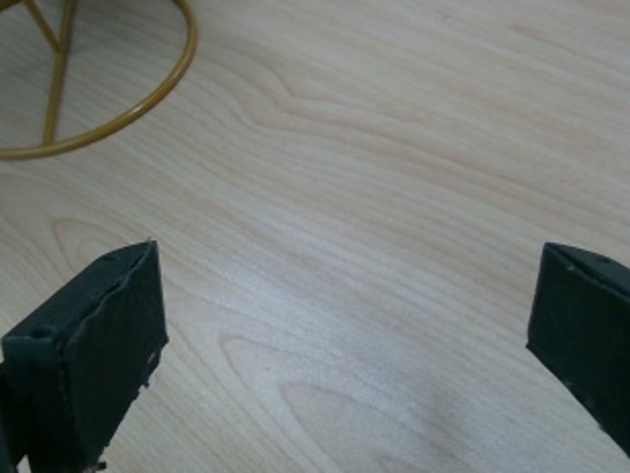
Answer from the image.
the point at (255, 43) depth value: 25.2 centimetres.
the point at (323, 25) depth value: 25.7 centimetres.
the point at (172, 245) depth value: 18.9 centimetres.
